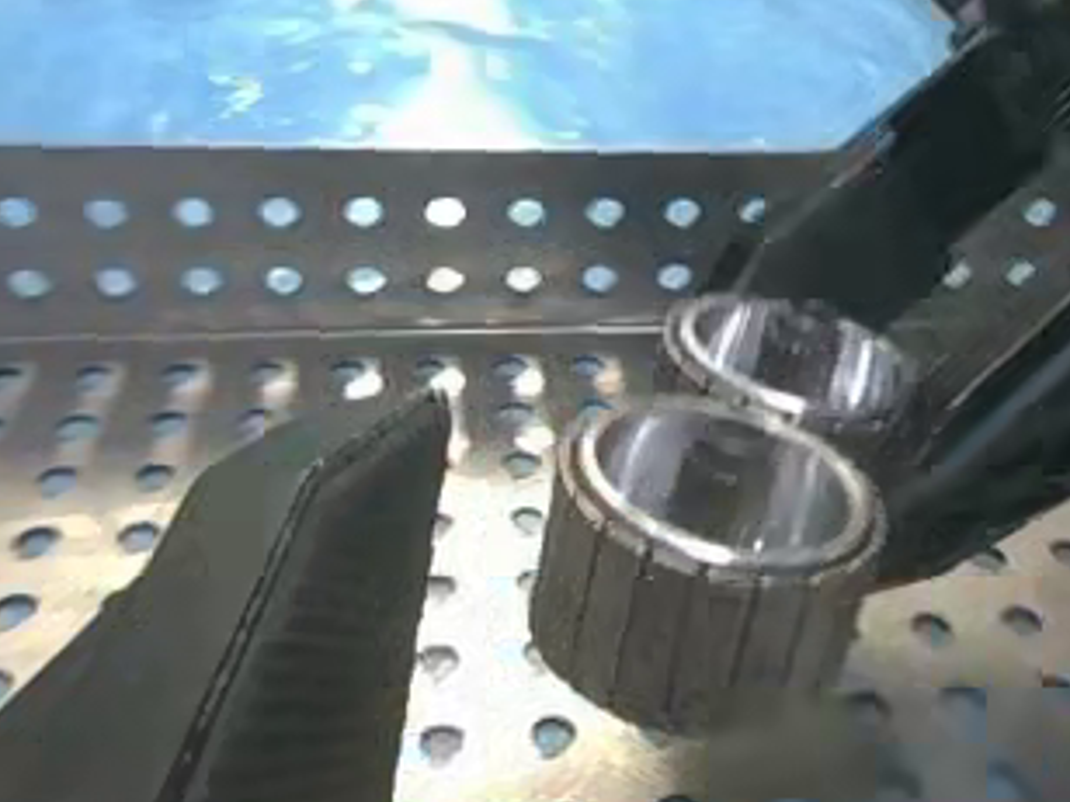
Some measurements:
[INFO] the metal roller at pixel 658,567 width estimate: 4 cm.
